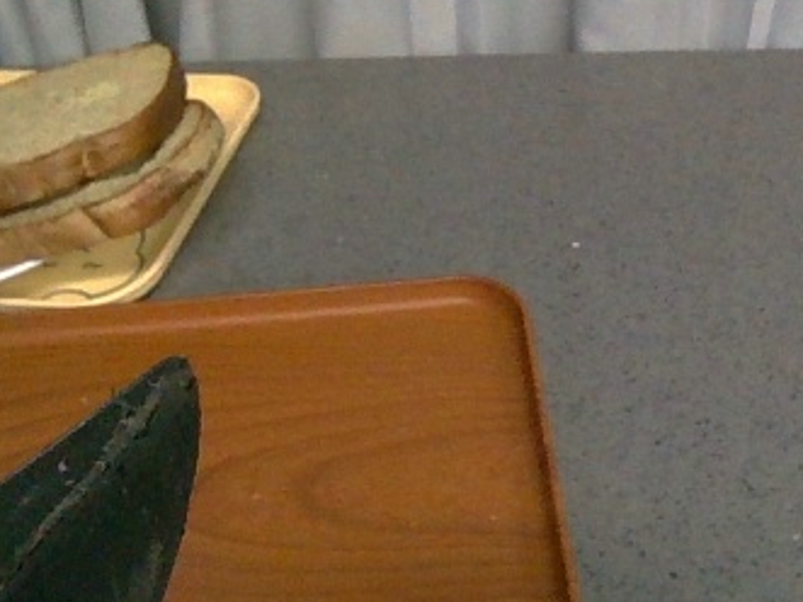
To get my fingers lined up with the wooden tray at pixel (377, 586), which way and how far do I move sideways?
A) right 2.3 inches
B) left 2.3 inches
B
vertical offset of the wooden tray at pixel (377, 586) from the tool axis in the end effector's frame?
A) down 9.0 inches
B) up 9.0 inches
A
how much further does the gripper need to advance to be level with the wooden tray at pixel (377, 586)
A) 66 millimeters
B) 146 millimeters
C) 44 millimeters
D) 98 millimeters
B
